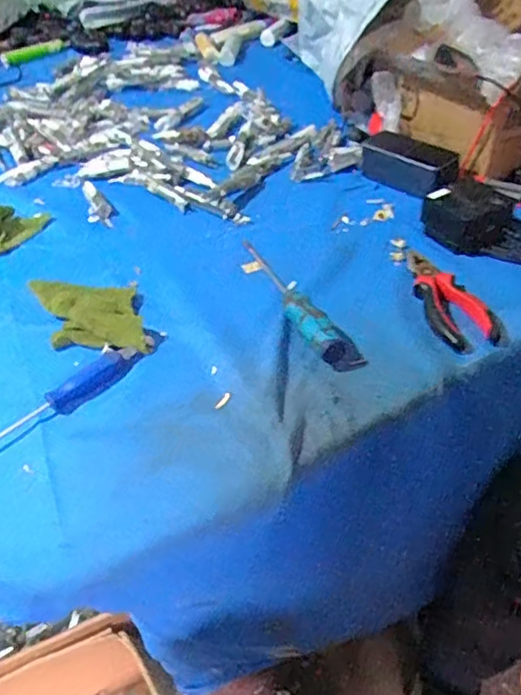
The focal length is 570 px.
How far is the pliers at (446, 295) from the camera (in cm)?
56.6
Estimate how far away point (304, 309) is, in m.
0.57
